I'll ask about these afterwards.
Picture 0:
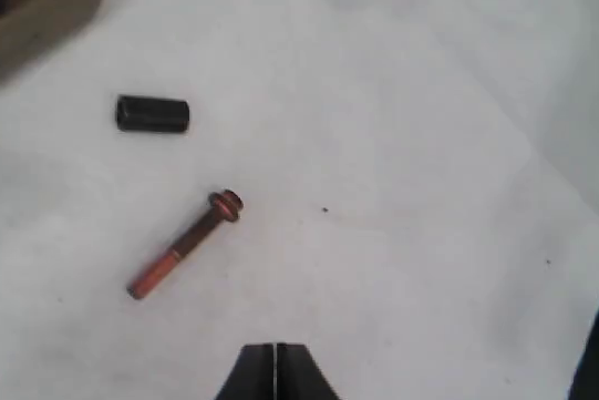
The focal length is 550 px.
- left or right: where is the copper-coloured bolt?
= left
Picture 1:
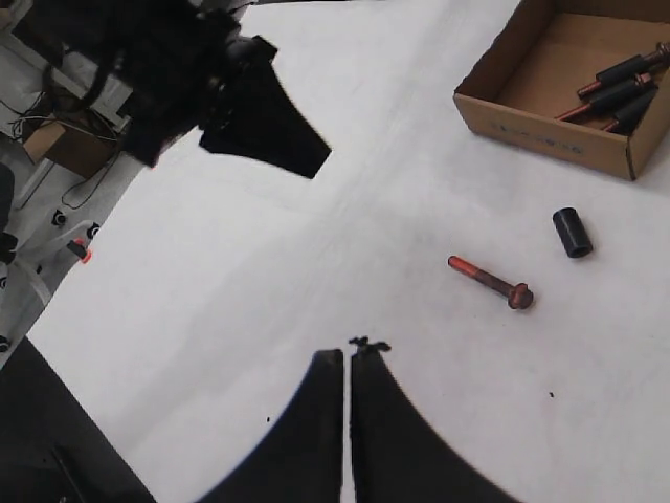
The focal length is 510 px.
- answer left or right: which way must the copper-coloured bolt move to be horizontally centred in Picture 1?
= left
